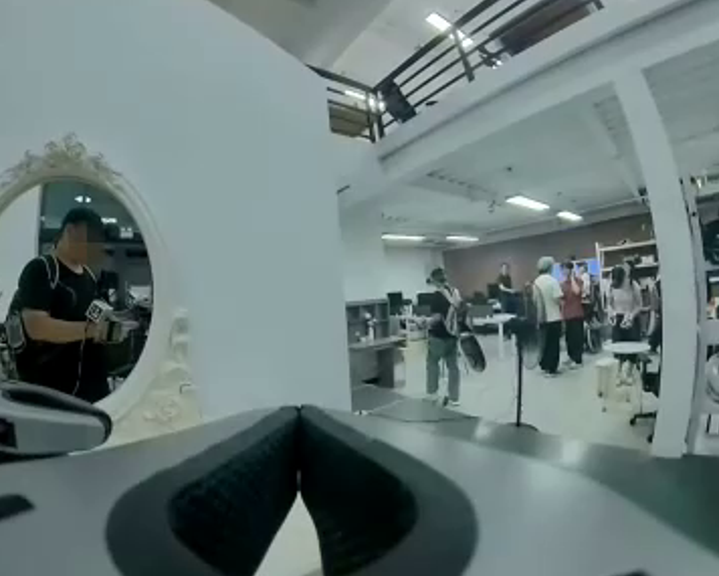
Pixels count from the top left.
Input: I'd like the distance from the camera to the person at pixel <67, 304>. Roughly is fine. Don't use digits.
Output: fifty-three centimetres
